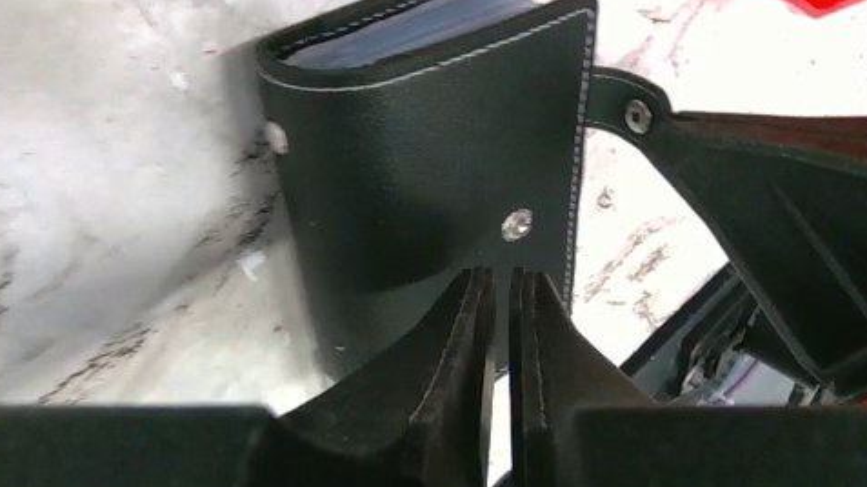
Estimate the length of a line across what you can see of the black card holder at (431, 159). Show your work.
Actual span ≈ 7.1 cm
Edges: (284, 195), (581, 126)
Span in the image = √((581 - 284)² + (195 - 126)²) = 305 px
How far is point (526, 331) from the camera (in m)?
0.107
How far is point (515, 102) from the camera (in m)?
0.153
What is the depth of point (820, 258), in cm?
18.2
